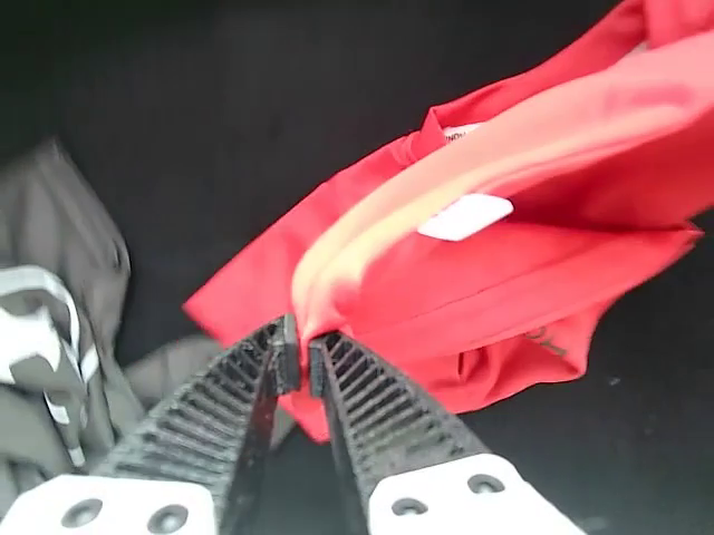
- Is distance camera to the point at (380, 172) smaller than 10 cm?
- no
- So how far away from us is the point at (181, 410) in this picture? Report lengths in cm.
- 9.4 cm
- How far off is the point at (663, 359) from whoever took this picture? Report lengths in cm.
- 27.8 cm
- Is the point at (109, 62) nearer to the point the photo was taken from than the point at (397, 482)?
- no
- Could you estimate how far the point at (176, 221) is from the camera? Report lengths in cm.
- 37.4 cm
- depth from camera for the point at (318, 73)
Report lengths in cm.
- 35.8 cm
